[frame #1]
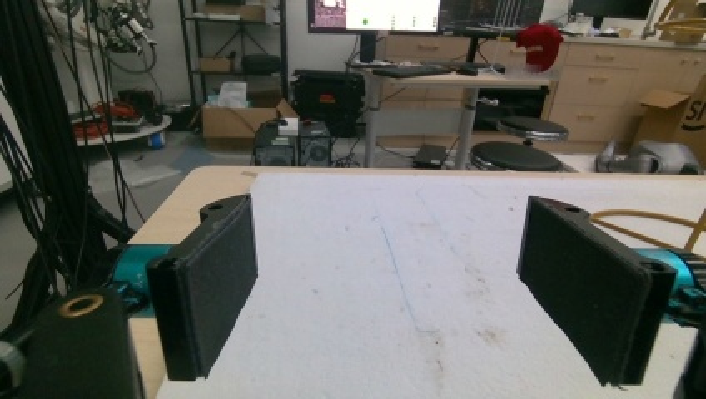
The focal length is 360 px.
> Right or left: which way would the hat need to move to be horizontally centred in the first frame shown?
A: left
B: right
A
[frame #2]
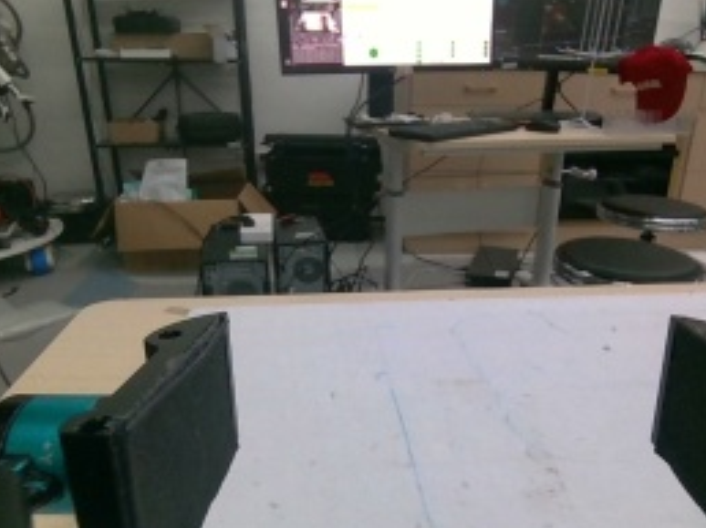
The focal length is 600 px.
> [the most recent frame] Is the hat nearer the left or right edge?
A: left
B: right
B
